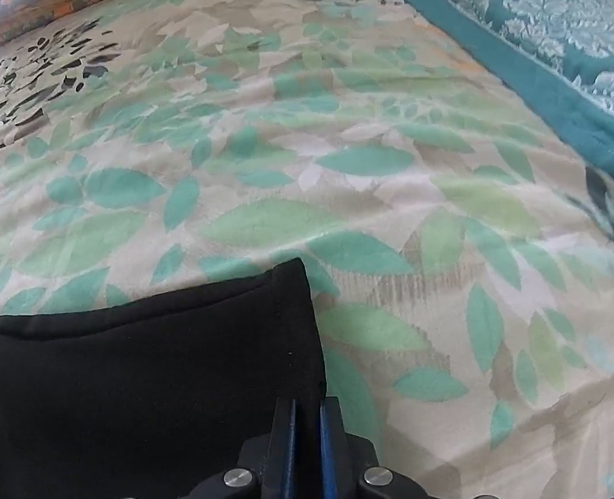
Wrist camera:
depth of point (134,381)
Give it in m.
Approx. 0.132 m
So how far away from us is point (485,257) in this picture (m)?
Approx. 0.168 m
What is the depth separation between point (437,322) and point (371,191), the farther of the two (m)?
Approx. 0.043 m
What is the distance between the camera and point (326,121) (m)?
Approx. 0.229 m
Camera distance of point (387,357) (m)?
Approx. 0.142 m
